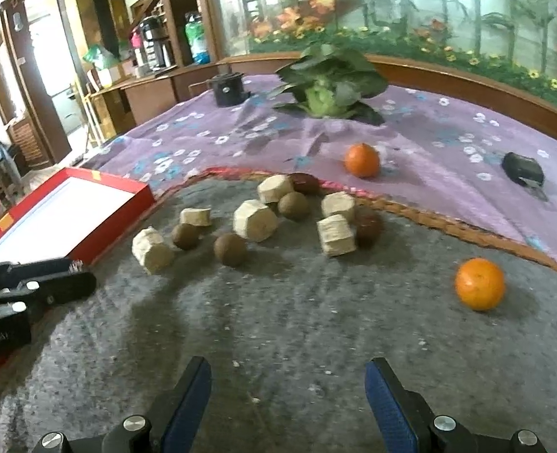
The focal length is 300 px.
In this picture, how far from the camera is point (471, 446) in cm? 5.0 cm
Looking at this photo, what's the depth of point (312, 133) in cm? 38.2 cm
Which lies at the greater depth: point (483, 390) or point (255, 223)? point (255, 223)
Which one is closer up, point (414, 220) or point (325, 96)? point (414, 220)
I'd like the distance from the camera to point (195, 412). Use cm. 8.3 cm
